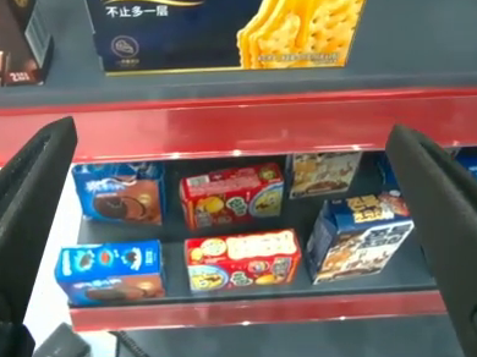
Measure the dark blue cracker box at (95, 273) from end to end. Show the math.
True size ≈ 13.6 cm
Edges: (55, 276), (161, 270)
Size in the image = √((161 − 55)² + (276 − 270)²) = 106 px
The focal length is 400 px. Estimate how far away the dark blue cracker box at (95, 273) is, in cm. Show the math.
Depth = focal length × true size ÷ size in the image = 400 × 13.6 ÷ 106 = 51.3 cm
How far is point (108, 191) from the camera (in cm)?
60.2
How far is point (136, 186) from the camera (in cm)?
59.1
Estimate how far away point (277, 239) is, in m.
0.527
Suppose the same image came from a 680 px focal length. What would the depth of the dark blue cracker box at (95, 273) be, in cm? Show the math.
Depth = focal length × true size ÷ size in the image = 680 × 13.6 ÷ 106 = 87.2 cm
